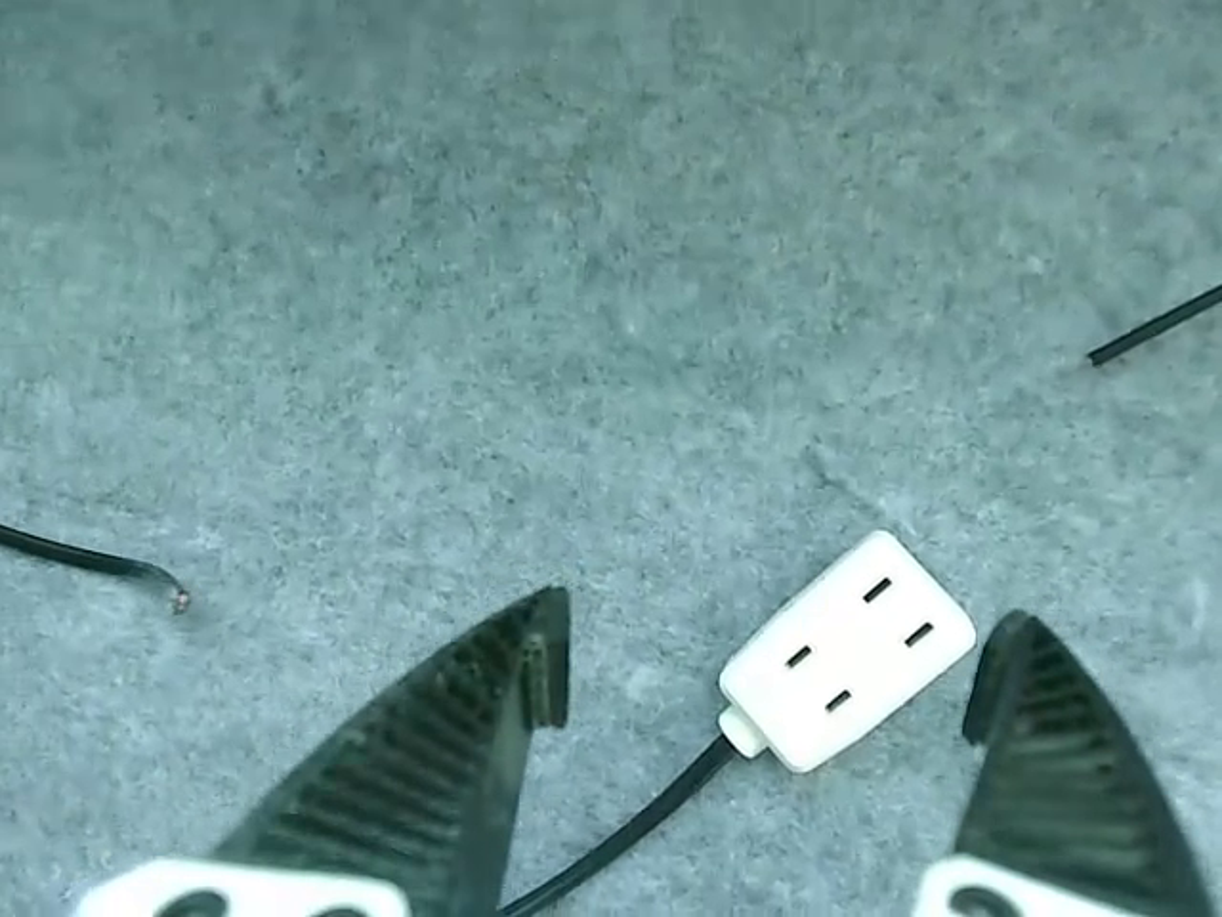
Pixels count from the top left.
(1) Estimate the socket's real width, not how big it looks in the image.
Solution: 31 mm
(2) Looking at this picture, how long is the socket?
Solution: 59 mm
